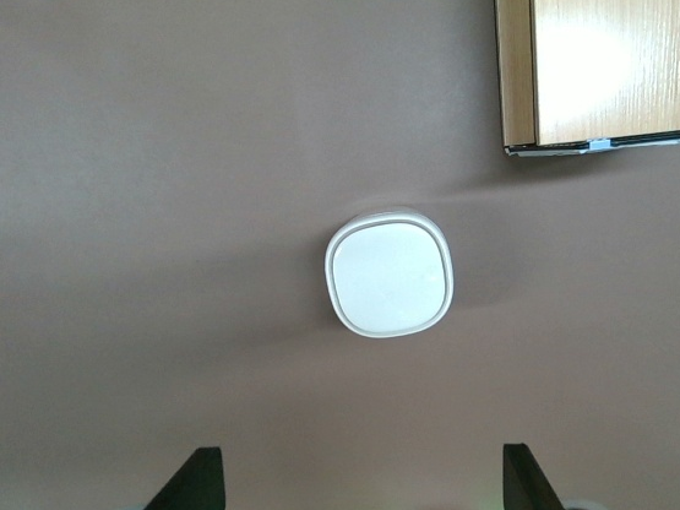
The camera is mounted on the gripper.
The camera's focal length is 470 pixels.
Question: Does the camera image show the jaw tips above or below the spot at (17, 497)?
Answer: Above.

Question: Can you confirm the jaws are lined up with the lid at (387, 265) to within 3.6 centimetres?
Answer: Yes.

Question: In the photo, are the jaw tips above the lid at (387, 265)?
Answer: No.

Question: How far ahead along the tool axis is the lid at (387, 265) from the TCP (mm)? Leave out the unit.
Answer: 350

